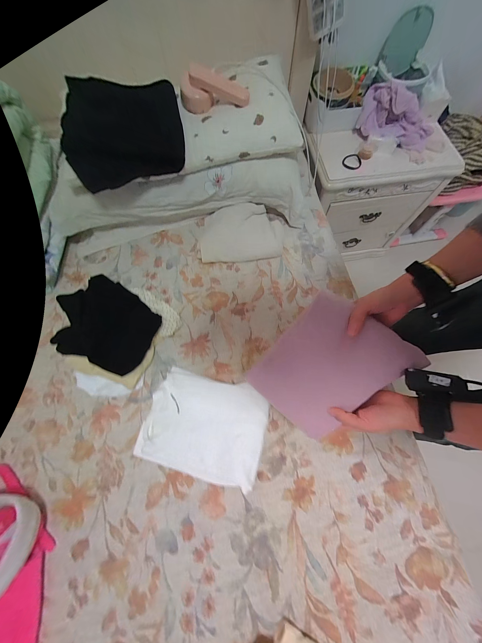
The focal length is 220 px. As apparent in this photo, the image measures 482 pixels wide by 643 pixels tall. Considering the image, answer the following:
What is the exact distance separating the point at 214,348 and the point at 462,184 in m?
1.31

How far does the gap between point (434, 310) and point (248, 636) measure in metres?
0.67

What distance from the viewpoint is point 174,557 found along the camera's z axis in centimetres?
44.9

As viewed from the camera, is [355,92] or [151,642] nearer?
[151,642]

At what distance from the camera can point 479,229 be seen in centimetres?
30.2

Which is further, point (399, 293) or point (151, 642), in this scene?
point (151, 642)

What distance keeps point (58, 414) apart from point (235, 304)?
0.53 m

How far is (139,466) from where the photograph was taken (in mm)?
501

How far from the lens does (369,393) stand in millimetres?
386

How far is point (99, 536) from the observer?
18.28 inches

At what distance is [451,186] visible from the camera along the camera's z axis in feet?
3.21

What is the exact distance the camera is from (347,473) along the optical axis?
48.8cm

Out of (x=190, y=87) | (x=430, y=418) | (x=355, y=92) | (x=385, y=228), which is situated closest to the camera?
(x=430, y=418)

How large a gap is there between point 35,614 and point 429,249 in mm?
2053

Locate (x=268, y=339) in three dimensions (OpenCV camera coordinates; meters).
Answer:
(0.073, 0.047, 0.587)

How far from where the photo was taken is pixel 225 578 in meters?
0.44

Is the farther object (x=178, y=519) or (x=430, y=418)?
(x=178, y=519)

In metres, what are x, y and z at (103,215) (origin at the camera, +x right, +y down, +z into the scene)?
(-0.392, -0.304, 0.634)

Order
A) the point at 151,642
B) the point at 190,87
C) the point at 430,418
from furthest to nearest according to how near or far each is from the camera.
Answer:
the point at 190,87 → the point at 151,642 → the point at 430,418

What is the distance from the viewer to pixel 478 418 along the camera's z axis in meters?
0.30

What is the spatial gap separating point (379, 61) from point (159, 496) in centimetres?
154.7

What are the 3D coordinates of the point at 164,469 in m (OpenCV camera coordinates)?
(-0.173, 0.333, 0.499)

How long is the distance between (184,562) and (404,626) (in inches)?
16.66
